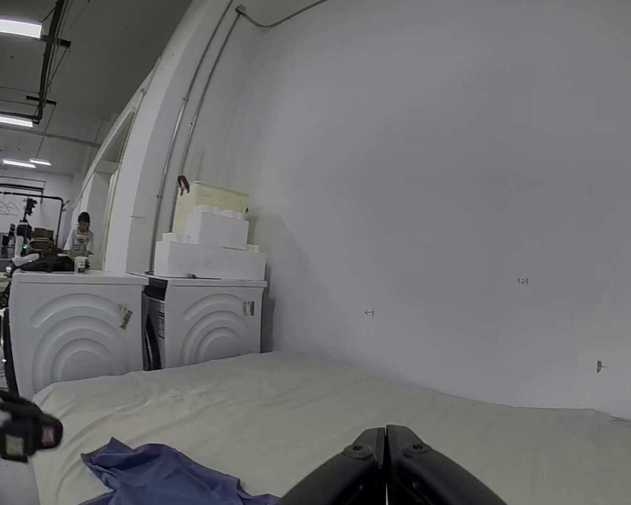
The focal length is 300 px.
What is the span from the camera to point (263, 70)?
2291 millimetres

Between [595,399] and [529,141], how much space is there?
3.440 feet

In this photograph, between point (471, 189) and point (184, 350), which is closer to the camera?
point (471, 189)

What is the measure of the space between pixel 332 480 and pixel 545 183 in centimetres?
123.9

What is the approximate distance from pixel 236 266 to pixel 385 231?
764 mm

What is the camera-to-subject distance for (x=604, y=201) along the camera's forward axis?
738mm

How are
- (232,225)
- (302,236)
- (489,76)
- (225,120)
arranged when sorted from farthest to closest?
(225,120), (302,236), (232,225), (489,76)

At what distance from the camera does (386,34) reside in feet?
4.996

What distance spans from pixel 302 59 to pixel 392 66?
0.832 metres

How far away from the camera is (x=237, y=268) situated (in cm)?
154.6

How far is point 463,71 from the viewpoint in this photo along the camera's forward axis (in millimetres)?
1181

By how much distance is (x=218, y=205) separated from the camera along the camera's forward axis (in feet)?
5.397

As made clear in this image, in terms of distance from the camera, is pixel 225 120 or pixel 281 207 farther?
pixel 225 120

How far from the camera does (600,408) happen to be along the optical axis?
0.621 meters

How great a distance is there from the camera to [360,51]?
5.330 ft

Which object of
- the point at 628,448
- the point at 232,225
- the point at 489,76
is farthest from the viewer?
the point at 232,225

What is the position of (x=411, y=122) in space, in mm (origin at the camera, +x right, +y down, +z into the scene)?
(424, -634, 1320)

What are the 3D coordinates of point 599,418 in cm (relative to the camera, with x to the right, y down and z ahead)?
(90.5, 52.6, 55.7)

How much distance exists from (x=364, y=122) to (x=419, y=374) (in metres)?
1.265

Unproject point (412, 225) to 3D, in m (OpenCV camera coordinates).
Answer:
(0.409, -0.124, 1.246)

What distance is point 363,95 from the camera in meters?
1.538

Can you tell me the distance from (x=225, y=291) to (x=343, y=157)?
0.896 metres

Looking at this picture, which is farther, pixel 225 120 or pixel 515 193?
pixel 225 120
